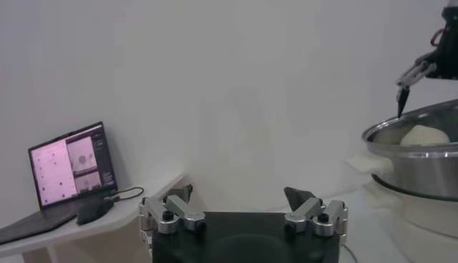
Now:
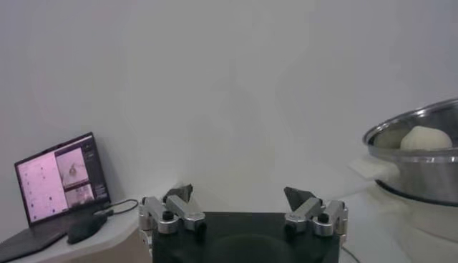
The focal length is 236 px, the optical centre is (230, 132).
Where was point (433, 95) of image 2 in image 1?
[438, 96]
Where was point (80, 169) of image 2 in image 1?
[89, 156]
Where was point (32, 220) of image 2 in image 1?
[43, 203]
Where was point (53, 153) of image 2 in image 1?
[64, 140]
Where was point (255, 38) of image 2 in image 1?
[262, 35]
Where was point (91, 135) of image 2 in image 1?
[101, 124]
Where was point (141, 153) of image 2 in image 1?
[148, 143]
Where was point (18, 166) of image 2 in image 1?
[32, 151]
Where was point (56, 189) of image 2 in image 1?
[67, 175]
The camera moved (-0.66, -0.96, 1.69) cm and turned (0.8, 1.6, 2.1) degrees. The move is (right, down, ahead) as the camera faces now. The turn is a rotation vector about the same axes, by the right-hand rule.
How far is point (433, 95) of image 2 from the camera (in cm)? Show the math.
Match in image 1: (438, 96)
Lens distortion: small
Without the rotation = (438, 96) rotated by (-0.8, -1.6, -2.1) degrees = (425, 93)
Disparity in x = 425 − 433 = -8 px, too small to triangulate
Depth by eye ≈ 61.7 cm
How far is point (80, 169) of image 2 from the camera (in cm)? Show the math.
Match in image 1: (89, 156)
Lens distortion: small
Without the rotation = (89, 156) rotated by (-0.8, -1.6, -2.1) degrees = (81, 165)
Disparity in y = 165 − 169 = -4 px, too small to triangulate
Depth by eye ≈ 81.2 cm
